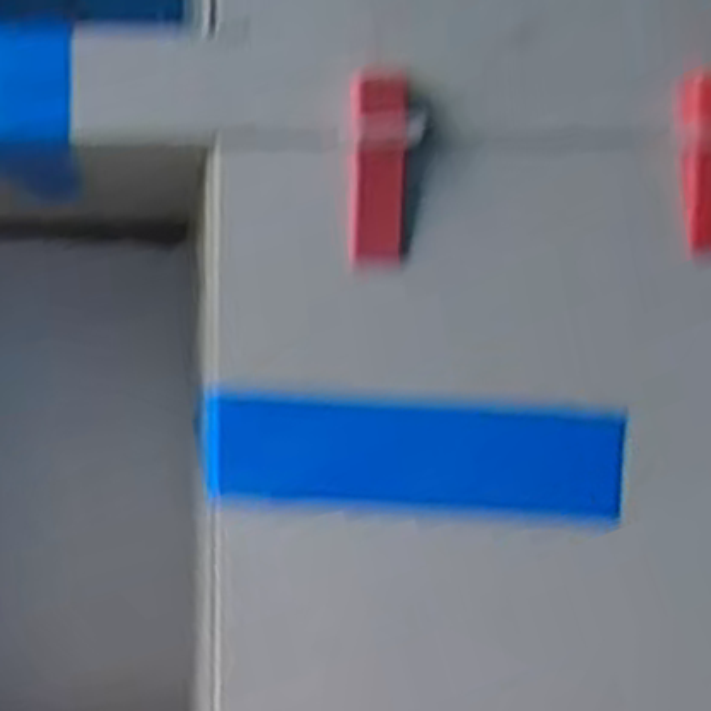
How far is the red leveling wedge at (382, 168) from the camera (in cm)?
48.7
